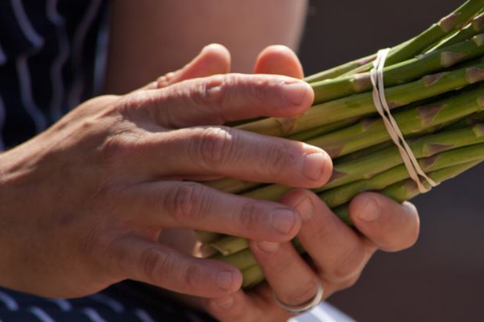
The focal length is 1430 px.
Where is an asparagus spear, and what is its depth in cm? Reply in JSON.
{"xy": [463, 154], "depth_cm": 60.6}
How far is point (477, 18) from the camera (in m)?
0.60
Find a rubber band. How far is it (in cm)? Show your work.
Location: (394, 126)
Endpoints: (377, 52), (421, 192)
Apparent size = sqrt((421 - 377)**2 + (192 - 52)**2) = 147 px
Physical size ~ 6.2 cm
Distance = focal length * physical size / apparent size = 1430 * 6.2 / 147 = 60.3 cm
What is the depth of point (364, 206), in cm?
61.3
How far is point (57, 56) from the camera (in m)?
0.74
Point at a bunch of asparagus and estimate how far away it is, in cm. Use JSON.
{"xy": [463, 89], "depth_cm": 60.2}
